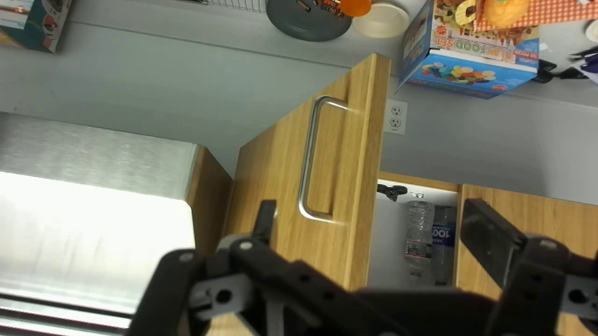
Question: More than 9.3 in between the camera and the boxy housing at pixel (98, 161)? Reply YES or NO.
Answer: YES

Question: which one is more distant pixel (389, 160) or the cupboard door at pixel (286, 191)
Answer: Pixel (389, 160)

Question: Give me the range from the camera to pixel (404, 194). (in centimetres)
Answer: Roughly 83.1 cm

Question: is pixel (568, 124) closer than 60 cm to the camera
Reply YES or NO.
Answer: NO

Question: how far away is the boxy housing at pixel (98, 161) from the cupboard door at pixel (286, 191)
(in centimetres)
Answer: Roughly 23.7 cm

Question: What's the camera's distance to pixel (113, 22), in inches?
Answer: Roughly 44.4 in

